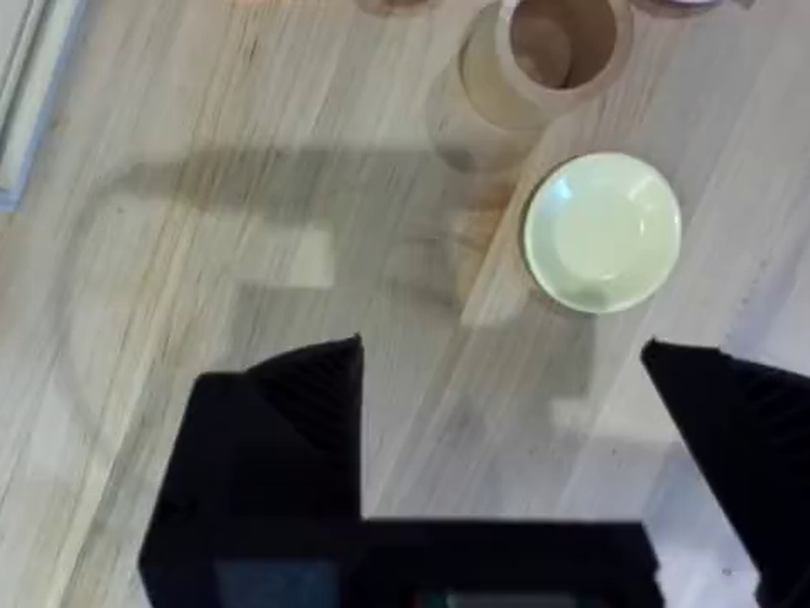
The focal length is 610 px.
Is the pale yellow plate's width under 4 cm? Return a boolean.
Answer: False
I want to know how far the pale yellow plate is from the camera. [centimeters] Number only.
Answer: 31.3
